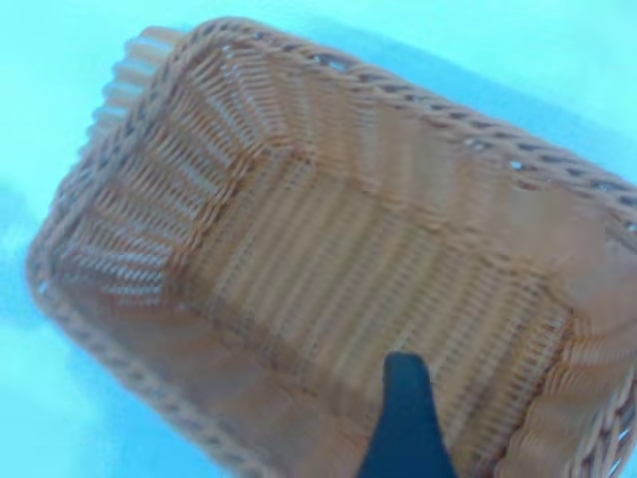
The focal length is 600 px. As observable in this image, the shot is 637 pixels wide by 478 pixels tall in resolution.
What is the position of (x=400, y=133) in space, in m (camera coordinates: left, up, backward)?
(-0.046, 0.058, -0.319)

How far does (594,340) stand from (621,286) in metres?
0.033

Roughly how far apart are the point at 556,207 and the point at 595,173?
0.026m

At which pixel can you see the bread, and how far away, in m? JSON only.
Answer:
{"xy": [130, 81], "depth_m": 0.460}

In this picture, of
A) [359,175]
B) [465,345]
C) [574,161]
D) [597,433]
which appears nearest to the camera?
[597,433]

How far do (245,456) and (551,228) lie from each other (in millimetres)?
182

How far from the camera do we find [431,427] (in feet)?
0.317

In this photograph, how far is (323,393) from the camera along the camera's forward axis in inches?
13.84

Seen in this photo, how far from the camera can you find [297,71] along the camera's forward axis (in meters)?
0.330

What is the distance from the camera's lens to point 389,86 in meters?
0.304

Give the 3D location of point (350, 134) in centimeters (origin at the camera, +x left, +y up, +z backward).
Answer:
(-2.2, 6.3, -34.8)

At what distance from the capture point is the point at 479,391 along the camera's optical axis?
324 millimetres

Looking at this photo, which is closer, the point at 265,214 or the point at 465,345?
the point at 465,345

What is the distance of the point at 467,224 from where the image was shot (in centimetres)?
33.9

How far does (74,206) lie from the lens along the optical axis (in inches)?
12.81

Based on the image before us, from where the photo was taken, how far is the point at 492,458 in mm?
311

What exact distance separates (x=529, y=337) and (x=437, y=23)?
21.5cm

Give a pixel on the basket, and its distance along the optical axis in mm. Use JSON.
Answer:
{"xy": [300, 300], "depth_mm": 369}

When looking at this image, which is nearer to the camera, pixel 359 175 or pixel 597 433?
pixel 597 433
